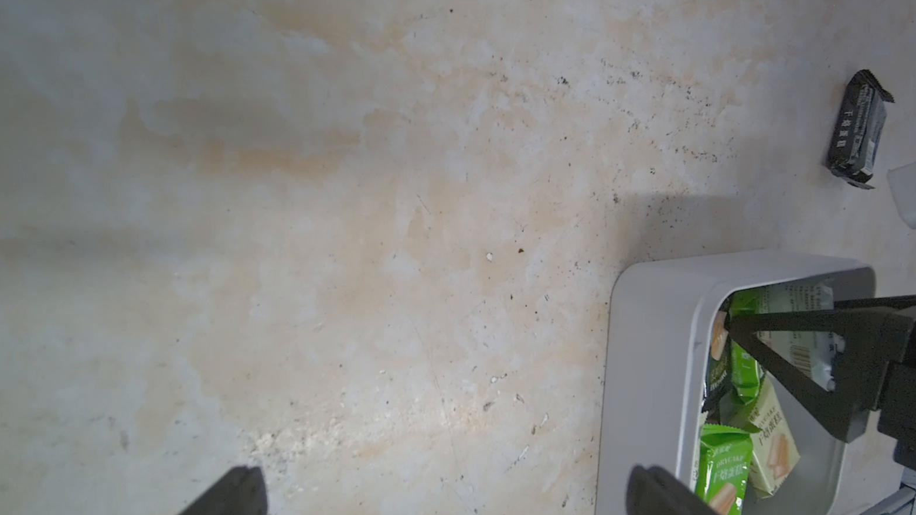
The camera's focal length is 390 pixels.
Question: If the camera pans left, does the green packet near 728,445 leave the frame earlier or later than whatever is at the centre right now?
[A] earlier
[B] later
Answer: [A]

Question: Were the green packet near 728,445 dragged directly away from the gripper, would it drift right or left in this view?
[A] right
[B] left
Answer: [A]

